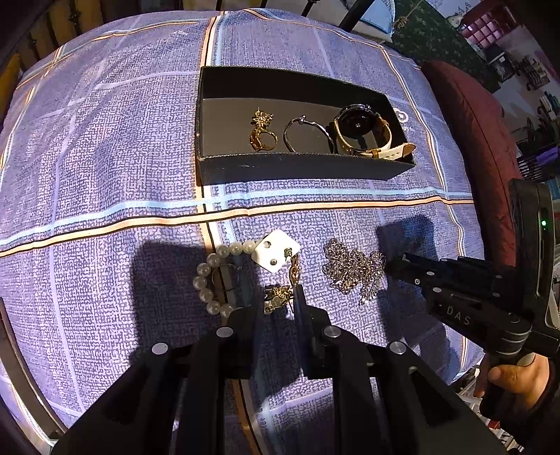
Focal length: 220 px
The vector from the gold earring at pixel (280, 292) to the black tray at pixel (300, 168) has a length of ten centimetres.
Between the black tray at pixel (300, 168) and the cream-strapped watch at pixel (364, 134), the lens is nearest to the black tray.
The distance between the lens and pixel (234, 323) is nine centimetres.
